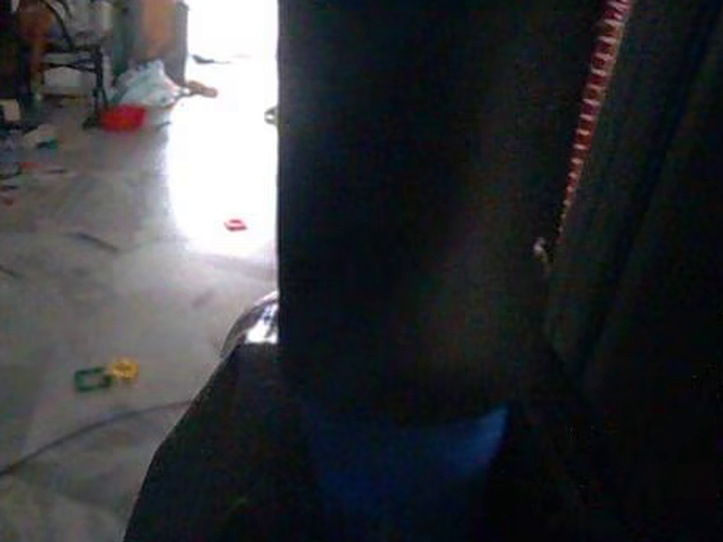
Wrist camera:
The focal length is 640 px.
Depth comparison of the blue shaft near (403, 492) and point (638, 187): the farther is point (638, 187).
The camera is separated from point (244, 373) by 68 mm.
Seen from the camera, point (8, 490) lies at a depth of 1021 mm.
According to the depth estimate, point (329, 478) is 65 mm from the camera.
